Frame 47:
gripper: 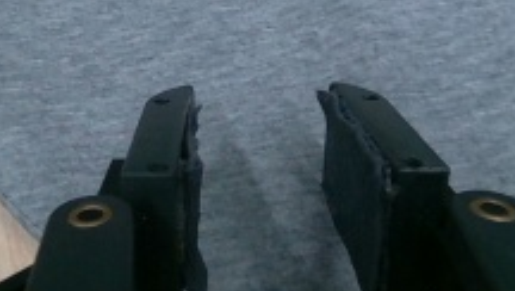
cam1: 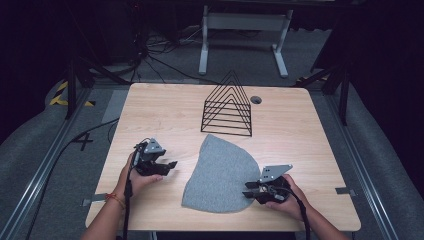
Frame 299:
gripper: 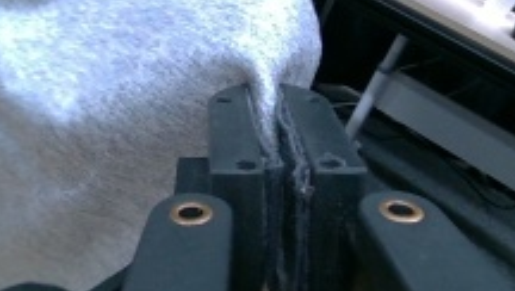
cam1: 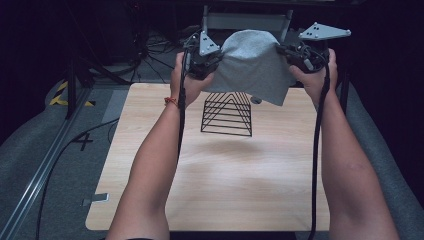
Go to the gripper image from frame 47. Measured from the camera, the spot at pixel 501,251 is 66 mm away.
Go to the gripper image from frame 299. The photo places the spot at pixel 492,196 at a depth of 1944 mm.
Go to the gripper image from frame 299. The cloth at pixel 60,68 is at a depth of 165 mm.
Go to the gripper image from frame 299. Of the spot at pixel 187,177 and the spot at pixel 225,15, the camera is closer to the spot at pixel 187,177.
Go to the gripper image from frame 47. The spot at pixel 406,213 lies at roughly 76 mm from the camera.
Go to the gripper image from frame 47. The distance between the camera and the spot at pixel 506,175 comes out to 160 mm.
